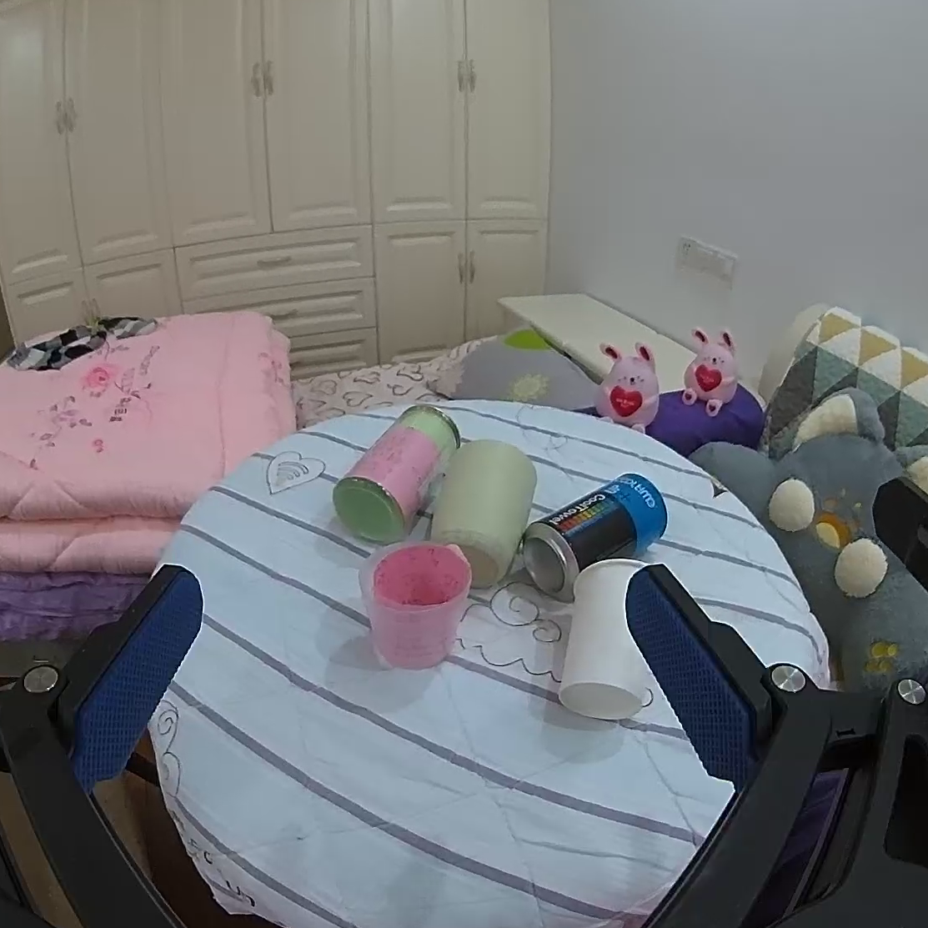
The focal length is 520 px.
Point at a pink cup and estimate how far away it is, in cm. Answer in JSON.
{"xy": [414, 585], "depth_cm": 32.5}
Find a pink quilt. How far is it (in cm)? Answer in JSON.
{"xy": [72, 469], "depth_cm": 77.3}
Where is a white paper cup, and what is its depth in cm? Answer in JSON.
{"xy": [604, 675], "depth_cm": 24.9}
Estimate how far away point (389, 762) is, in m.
0.251
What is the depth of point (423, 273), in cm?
209.4
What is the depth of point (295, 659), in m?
0.319
